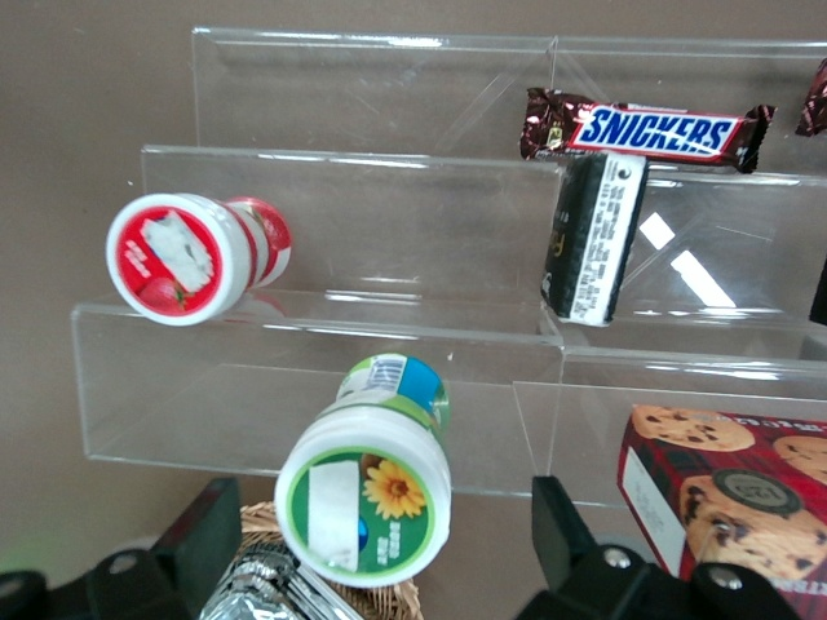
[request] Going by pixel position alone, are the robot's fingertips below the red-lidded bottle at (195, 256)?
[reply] yes
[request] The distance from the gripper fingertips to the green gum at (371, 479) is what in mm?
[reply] 9
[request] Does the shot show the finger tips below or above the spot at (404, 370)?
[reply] below
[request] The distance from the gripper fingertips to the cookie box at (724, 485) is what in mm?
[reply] 111
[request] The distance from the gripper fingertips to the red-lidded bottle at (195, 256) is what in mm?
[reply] 119
